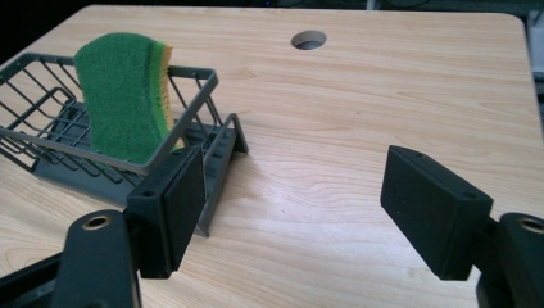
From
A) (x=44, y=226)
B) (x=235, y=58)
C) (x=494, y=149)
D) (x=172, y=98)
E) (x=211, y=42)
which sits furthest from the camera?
(x=211, y=42)

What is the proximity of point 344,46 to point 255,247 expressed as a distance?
0.282 metres

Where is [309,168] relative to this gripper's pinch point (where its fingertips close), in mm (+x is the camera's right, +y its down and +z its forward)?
(28, 5, 150)

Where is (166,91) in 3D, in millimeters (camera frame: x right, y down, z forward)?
(-79, -47, 209)

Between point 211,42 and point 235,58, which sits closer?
point 235,58

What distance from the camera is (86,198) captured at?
0.284m

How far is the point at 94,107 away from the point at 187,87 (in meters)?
0.165

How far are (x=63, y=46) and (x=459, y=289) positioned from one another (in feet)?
2.169

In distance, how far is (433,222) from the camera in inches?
2.95

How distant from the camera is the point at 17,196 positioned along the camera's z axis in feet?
0.996

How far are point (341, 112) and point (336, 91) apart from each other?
33mm

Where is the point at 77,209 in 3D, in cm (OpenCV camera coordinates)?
(-19.4, 5.5, 27.7)

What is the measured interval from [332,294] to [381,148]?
0.138m

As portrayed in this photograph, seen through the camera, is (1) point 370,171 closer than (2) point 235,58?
Yes

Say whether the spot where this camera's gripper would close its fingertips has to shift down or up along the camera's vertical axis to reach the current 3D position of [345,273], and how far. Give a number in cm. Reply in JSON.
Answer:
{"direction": "down", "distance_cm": 7.9}

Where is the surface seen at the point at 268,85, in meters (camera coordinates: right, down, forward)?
(-0.003, -0.086, 0.344)

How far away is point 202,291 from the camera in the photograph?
21.2 cm

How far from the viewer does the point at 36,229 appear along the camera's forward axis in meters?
0.272

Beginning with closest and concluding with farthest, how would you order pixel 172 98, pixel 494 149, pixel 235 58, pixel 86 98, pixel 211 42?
pixel 86 98 < pixel 494 149 < pixel 172 98 < pixel 235 58 < pixel 211 42

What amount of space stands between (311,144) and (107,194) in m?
0.202

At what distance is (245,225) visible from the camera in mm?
239

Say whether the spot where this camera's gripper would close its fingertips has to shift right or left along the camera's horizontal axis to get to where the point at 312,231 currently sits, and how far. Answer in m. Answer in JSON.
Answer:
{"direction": "right", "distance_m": 0.025}

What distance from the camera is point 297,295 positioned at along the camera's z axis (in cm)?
20.0

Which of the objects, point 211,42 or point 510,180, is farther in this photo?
point 211,42

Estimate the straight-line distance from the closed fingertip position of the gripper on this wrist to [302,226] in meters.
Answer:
0.129

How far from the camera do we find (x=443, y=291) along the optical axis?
0.187 meters

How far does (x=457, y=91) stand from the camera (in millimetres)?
289
